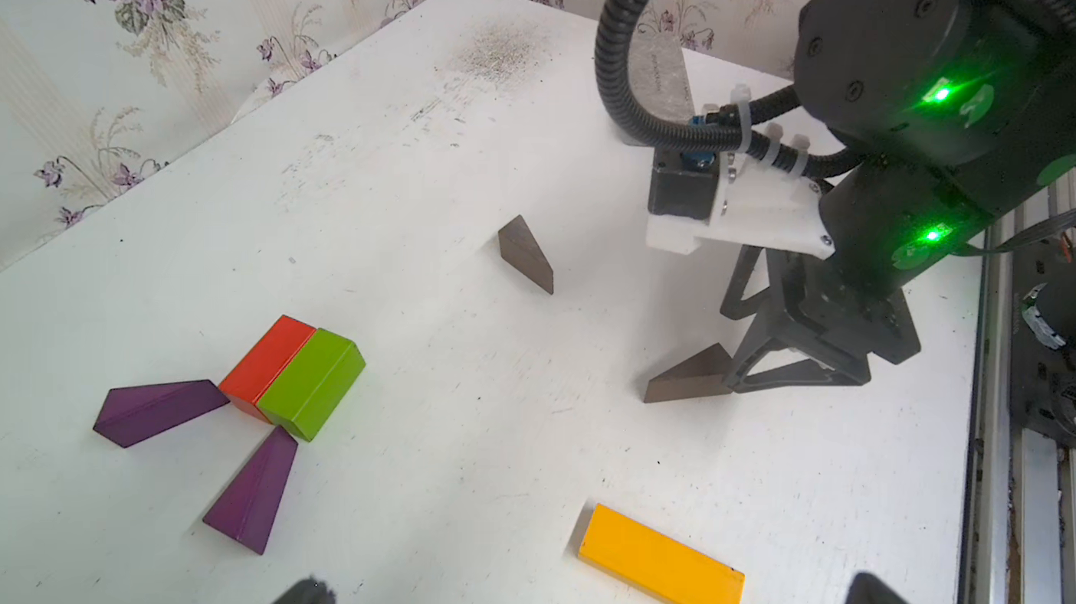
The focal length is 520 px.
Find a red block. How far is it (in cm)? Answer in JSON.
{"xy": [277, 347], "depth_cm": 34.2}
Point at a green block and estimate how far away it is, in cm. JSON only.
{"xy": [328, 364], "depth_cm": 33.7}
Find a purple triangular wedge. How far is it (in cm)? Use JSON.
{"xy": [246, 507], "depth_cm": 28.4}
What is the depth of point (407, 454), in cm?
33.5
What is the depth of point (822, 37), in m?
0.192
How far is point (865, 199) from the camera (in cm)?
23.7
